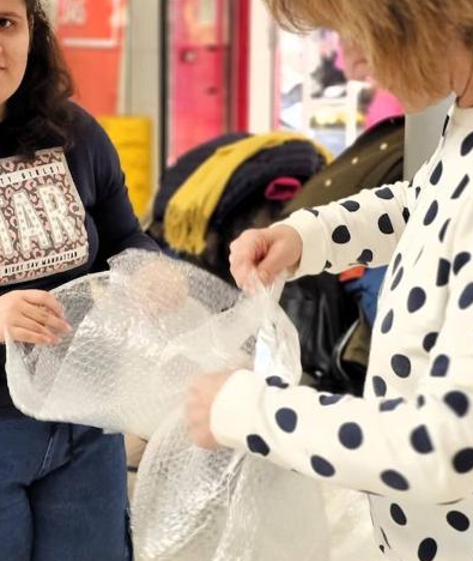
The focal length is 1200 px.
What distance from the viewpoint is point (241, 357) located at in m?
1.61

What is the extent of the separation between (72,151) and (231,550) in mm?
656

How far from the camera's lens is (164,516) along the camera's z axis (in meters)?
1.59

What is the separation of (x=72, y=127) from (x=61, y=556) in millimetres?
645

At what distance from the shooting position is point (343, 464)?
1.09 metres

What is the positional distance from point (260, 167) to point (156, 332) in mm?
2029

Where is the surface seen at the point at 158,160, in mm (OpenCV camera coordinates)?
(-478, -739, 7347)

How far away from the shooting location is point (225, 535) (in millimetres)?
1528

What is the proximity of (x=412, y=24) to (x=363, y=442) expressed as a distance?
381 millimetres

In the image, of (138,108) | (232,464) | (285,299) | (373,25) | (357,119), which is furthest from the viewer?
(138,108)

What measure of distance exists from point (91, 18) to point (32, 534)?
641cm

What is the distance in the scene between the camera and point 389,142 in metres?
3.29

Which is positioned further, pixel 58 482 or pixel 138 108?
pixel 138 108

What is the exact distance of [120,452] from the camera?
187cm

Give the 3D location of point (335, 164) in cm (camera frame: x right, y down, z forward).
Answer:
(28, -32, 335)

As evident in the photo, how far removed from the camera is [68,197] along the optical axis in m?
1.77

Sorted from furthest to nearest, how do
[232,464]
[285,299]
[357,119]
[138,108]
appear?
1. [138,108]
2. [357,119]
3. [285,299]
4. [232,464]

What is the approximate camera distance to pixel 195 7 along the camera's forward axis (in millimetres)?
6884

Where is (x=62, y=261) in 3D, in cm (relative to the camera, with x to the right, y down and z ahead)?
(-25, -3, 174)

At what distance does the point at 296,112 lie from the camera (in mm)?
6496

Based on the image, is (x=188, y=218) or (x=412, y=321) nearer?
(x=412, y=321)

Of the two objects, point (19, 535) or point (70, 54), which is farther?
point (70, 54)

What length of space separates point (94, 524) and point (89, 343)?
1.13ft
